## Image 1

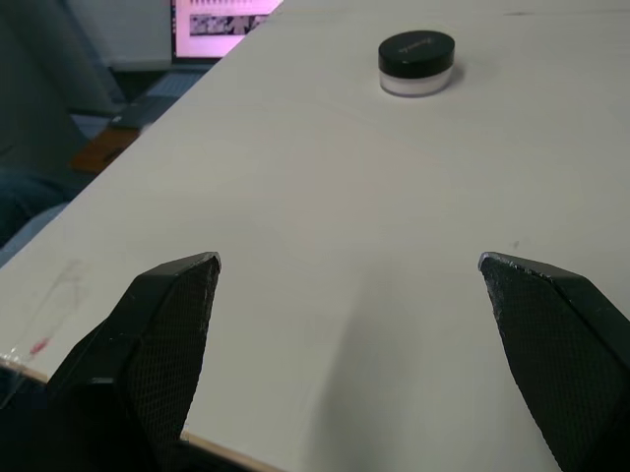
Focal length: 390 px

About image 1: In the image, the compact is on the right.
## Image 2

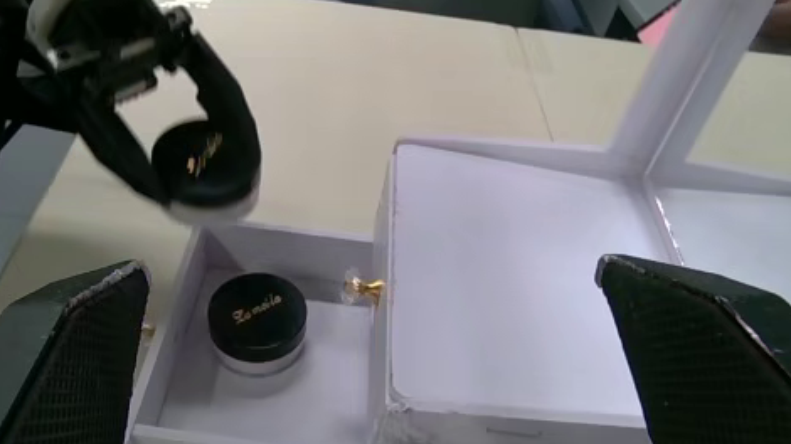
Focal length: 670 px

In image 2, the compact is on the left.
